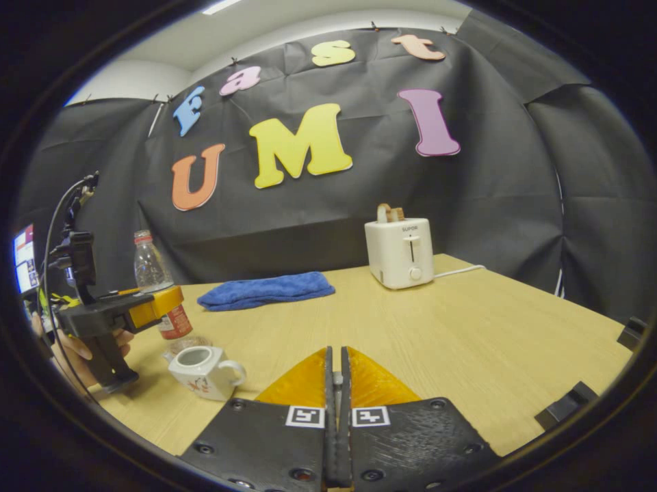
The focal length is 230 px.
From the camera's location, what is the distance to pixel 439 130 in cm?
54.9

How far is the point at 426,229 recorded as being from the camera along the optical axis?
44.1cm

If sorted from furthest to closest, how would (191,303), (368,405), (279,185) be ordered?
(279,185), (191,303), (368,405)

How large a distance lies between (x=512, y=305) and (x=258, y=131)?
99.1cm

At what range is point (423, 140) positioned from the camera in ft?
1.883

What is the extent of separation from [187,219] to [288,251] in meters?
0.506

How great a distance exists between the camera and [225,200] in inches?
30.46

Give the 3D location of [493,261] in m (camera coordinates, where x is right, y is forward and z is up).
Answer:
(0.545, 0.577, -0.054)

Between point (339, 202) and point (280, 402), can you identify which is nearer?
point (280, 402)

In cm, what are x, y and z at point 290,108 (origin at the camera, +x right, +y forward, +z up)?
(-15.8, 70.1, 62.2)

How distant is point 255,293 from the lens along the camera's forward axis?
0.505 m

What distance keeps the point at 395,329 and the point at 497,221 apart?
1.855 ft

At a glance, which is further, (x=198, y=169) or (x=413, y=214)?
(x=198, y=169)

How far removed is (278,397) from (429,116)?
81.4cm

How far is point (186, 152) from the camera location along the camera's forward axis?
2.719 ft

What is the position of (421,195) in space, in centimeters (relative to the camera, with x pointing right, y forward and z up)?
(29.3, 63.2, 18.3)

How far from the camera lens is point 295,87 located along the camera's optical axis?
698mm

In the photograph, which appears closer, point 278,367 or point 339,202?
point 278,367

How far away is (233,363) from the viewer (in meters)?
0.174

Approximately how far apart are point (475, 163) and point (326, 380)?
2.479 ft

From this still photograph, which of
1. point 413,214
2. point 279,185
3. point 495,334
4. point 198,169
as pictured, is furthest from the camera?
point 198,169

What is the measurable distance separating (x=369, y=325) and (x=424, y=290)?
0.603 feet

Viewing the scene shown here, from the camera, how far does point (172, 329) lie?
0.238 m
